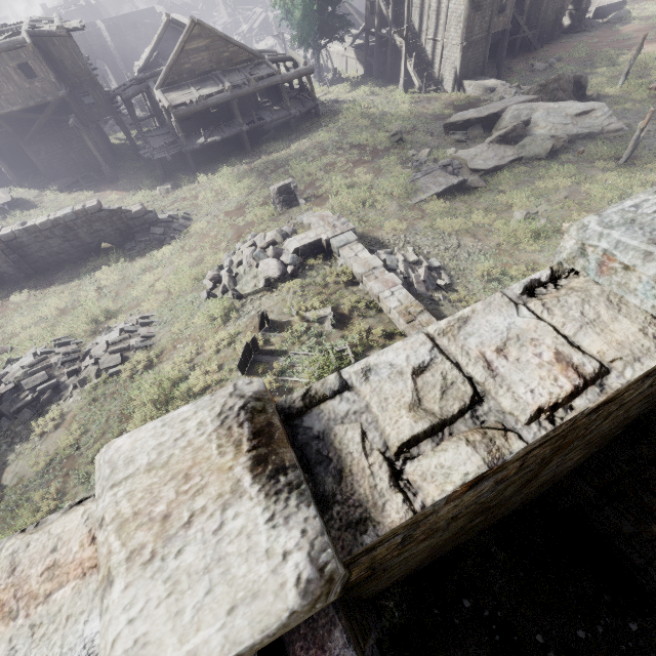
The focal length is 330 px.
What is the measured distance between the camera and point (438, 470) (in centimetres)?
117

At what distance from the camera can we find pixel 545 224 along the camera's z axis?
13.4m

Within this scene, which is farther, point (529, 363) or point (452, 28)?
point (452, 28)

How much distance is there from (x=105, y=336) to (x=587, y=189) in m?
21.1

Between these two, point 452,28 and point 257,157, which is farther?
point 452,28

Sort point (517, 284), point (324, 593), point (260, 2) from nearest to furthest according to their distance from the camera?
point (324, 593)
point (517, 284)
point (260, 2)

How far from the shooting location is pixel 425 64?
100ft

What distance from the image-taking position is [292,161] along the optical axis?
73.3ft

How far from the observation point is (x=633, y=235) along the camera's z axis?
1503 mm

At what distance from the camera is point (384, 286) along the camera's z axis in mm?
10148

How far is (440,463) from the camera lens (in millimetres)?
1182

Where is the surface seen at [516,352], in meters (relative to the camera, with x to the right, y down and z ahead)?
(0.81, 0.10, 1.42)

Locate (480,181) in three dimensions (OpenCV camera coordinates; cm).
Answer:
(761, -730, 1639)

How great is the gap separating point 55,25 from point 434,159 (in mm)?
28411

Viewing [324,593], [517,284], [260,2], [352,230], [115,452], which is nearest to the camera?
[324,593]

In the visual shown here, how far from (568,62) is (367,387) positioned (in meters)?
45.4

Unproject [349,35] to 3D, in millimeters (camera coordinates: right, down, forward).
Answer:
(2677, -37277, 41781)

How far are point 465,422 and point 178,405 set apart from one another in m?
9.45

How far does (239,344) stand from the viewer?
1031cm

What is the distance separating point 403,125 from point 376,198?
11.3 m

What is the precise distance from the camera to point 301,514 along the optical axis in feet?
3.18

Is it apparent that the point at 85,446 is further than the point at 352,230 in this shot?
No

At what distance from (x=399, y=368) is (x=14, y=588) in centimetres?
158
